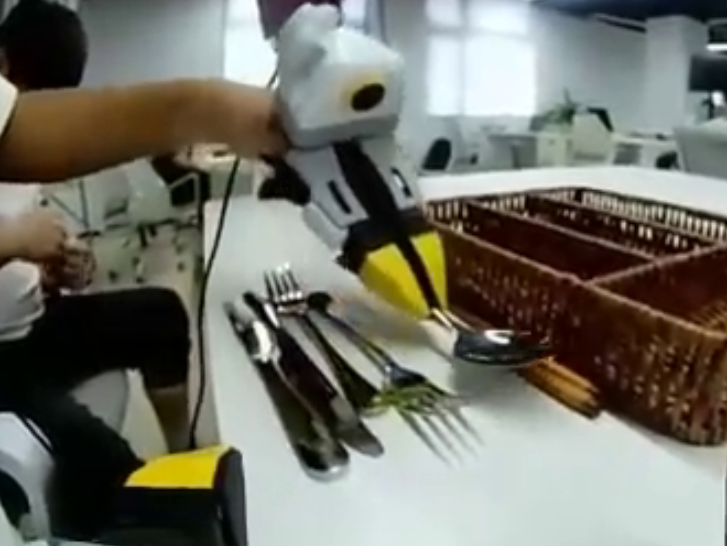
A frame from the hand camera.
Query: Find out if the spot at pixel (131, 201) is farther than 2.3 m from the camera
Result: Yes.
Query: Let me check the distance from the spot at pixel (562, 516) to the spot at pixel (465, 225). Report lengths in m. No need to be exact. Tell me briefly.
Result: That's roughly 0.4 m.
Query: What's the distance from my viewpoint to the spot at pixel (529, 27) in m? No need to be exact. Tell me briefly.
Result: The spot at pixel (529, 27) sits about 4.4 m away.
